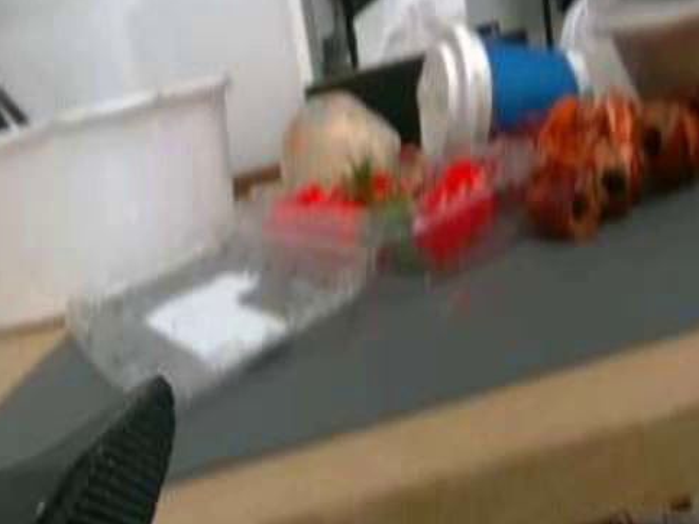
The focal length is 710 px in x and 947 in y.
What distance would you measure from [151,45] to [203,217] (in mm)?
328

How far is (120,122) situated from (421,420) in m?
0.292

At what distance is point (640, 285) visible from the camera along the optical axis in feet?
0.821

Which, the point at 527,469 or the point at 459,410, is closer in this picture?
the point at 527,469

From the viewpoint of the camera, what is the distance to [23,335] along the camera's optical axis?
18.24 inches

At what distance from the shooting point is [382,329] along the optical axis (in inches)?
11.14

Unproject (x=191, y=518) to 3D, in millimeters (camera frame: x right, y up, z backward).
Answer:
(-42, -53, -194)

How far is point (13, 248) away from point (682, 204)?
37.9 centimetres

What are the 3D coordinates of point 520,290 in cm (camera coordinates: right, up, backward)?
(7.0, -0.9, -28.1)

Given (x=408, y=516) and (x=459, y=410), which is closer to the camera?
(x=408, y=516)

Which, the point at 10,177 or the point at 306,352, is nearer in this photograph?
the point at 306,352

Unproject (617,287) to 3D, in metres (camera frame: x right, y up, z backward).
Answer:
(0.101, -0.007, -0.257)

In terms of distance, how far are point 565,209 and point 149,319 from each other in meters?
0.216

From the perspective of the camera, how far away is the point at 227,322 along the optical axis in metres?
0.334

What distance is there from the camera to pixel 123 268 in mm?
456

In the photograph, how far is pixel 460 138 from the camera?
50.4cm

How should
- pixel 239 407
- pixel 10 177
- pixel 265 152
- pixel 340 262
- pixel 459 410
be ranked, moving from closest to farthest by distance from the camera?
1. pixel 459 410
2. pixel 239 407
3. pixel 340 262
4. pixel 10 177
5. pixel 265 152

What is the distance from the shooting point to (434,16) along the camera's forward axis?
2.431 feet

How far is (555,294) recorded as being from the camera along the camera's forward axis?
26.8cm

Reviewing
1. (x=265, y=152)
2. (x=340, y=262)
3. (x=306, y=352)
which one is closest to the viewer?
(x=306, y=352)

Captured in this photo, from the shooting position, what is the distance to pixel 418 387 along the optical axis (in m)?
0.226

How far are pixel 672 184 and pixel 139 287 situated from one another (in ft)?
1.050

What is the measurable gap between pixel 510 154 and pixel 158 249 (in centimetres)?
23.5
